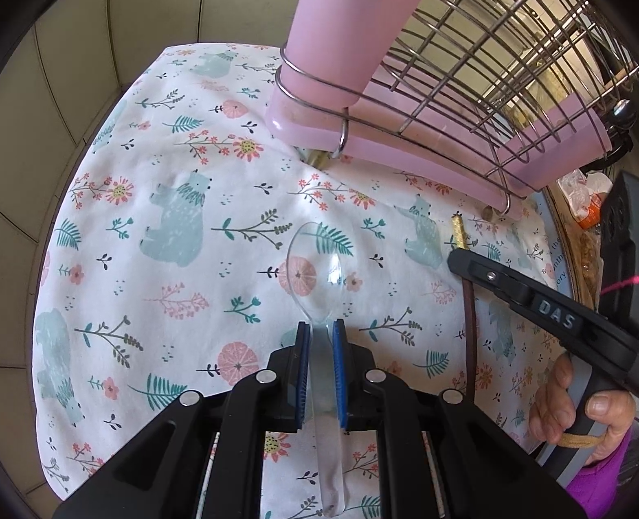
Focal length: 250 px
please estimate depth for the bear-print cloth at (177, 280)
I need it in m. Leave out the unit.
0.115
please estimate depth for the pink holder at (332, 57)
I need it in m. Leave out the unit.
0.101
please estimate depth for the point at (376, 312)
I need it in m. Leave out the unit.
0.144
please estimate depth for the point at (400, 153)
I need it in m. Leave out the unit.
0.152
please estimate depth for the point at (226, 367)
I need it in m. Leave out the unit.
0.109
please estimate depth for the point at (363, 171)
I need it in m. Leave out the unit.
0.177
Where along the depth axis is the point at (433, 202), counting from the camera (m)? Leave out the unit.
0.189
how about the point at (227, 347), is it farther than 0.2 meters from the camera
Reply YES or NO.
NO
